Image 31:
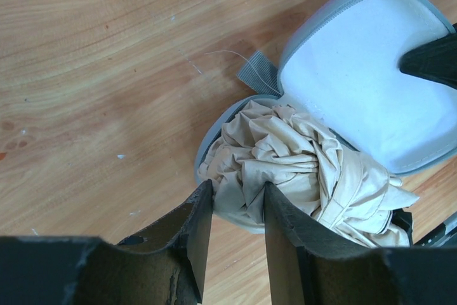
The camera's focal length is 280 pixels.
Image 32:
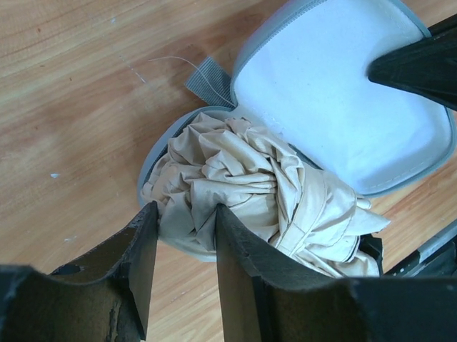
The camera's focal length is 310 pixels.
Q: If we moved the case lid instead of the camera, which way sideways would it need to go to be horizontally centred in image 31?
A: Left
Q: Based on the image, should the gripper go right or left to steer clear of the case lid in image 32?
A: Left
